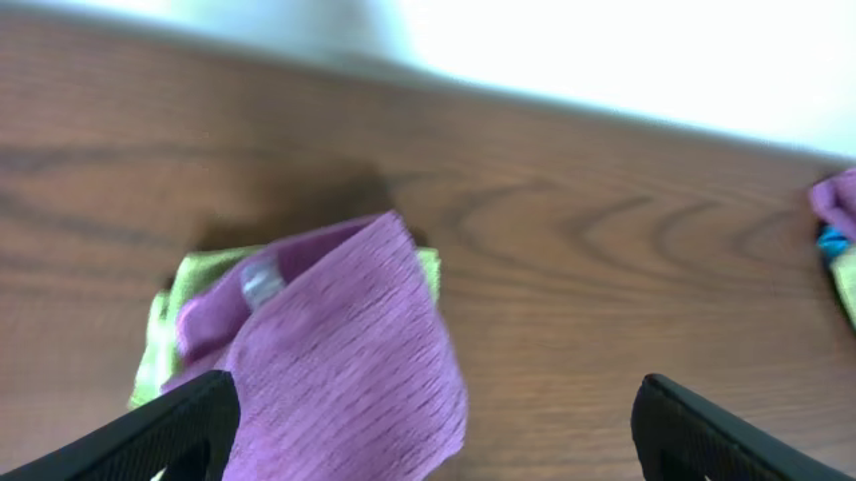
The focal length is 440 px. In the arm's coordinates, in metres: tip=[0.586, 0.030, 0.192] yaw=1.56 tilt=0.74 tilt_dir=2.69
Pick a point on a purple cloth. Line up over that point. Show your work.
Purple cloth: pixel (337, 358)
Going straight down, the gripper lands at: (333, 358)
Gap right in the picture ≈ 0.002 m
Gap up in the picture ≈ 0.000 m
Picture right, in the arm's axes = (cos(yaw), sin(yaw)) = (cos(1.56), sin(1.56)) = (0.011, 1.000)
Picture up, in the arm's axes = (-sin(yaw), cos(yaw)) = (-1.000, 0.011)
Move = gap right * picture right + gap up * picture up = 0.002 * (0.011, 1.000) + 0.000 * (-1.000, 0.011) = (0.000, 0.002) m
New position = tip + move = (0.586, 0.030) + (0.000, 0.002) = (0.586, 0.032) m
Length of the move = sqrt(0.000^2 + 0.002^2) = 0.002 m
Lined up before the move (within 0.02 m)? 0.002 < 0.02, so yes
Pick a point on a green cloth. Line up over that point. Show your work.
Green cloth: pixel (203, 266)
Going straight down, the gripper lands at: (333, 358)
Gap right in the picture ≈ -0.064 m
Gap up in the picture ≈ 0.045 m
Picture right, in the arm's axes = (cos(yaw), sin(yaw)) = (cos(1.56), sin(1.56)) = (0.011, 1.000)
Picture up, in the arm's axes = (-sin(yaw), cos(yaw)) = (-1.000, 0.011)
Move = gap right * picture right + gap up * picture up = -0.064 * (0.011, 1.000) + 0.045 * (-1.000, 0.011) = (-0.046, -0.064) m
New position = tip + move = (0.586, 0.030) + (-0.046, -0.064) = (0.540, -0.034) m
Length of the move = sqrt((-0.046)^2 + (-0.064)^2) = 0.079 m
Lined up before the move (within 0.02 m)? 0.079 >= 0.02, so no
